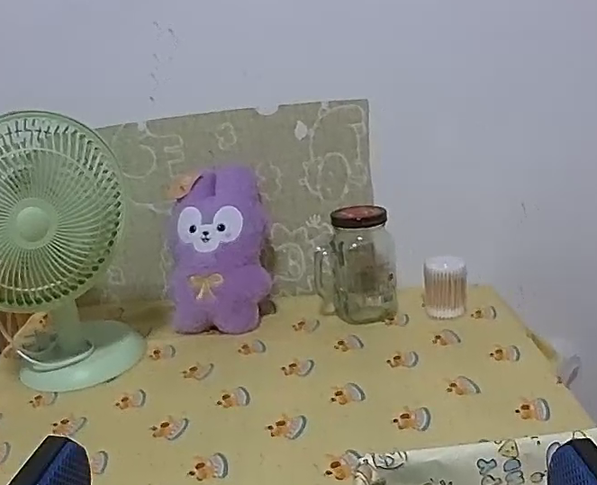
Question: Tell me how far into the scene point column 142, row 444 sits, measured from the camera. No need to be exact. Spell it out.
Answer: forty-nine centimetres

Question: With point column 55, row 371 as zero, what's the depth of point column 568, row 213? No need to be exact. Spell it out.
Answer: seventeen centimetres

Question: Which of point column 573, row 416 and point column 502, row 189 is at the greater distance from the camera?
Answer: point column 502, row 189

